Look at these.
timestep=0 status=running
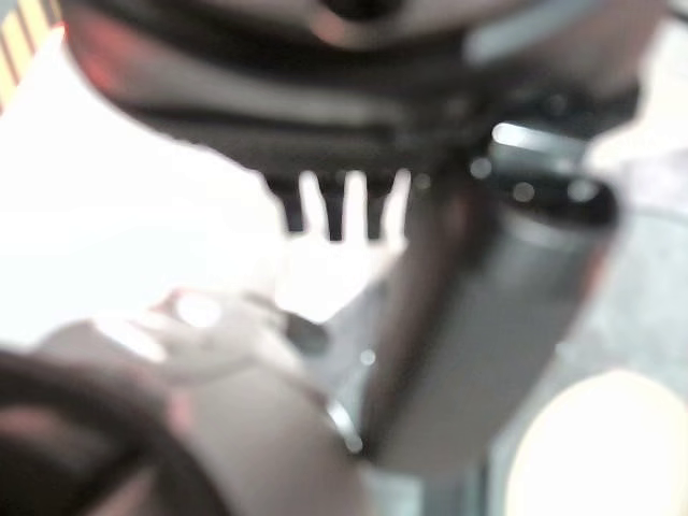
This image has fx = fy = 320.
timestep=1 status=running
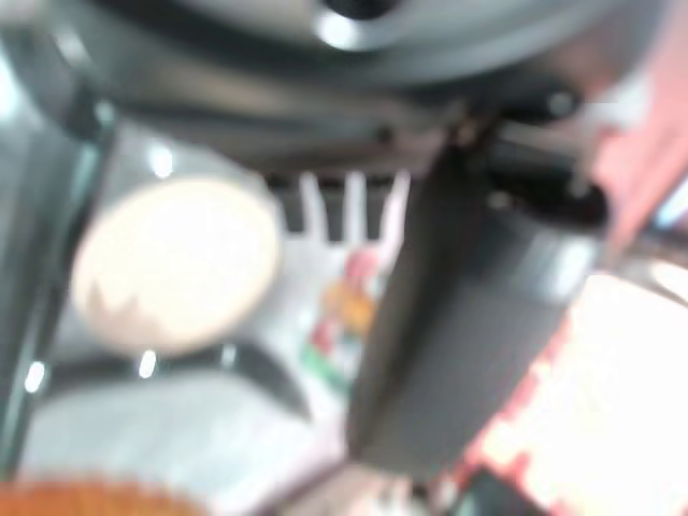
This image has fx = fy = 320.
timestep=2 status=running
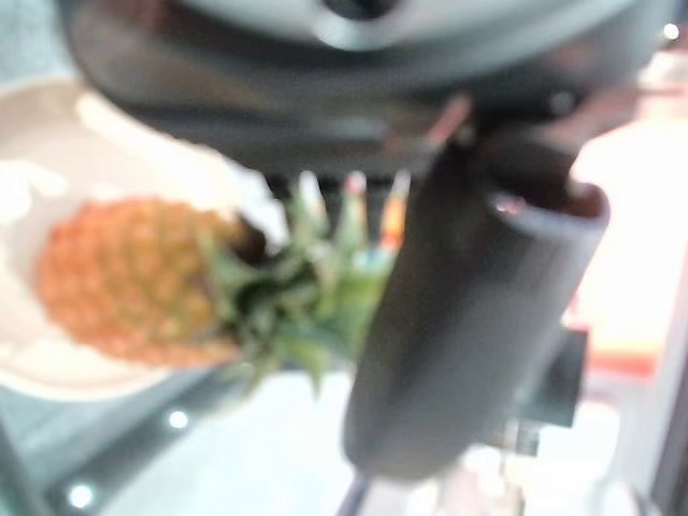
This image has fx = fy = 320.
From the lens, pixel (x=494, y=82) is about 42 millimeters away.
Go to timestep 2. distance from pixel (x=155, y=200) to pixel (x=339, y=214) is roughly 97 millimeters
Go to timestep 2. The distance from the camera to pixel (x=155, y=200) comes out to 153 millimeters.
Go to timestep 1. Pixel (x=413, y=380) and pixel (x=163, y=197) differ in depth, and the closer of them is pixel (x=413, y=380).
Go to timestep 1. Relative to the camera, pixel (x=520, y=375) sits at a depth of 61 millimeters.
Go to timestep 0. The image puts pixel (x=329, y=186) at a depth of 127 millimeters.
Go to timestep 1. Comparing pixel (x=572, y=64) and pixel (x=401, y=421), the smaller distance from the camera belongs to pixel (x=572, y=64).
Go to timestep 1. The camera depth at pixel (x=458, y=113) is 49 millimeters.
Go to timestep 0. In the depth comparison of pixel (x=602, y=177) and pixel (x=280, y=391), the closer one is pixel (x=602, y=177).
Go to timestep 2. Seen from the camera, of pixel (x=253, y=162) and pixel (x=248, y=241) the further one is pixel (x=248, y=241).
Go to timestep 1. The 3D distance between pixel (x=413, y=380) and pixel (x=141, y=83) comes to 68 millimeters.
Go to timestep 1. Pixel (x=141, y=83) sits 43 millimeters from the camera.
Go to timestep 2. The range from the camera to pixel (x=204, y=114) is 51 millimeters.
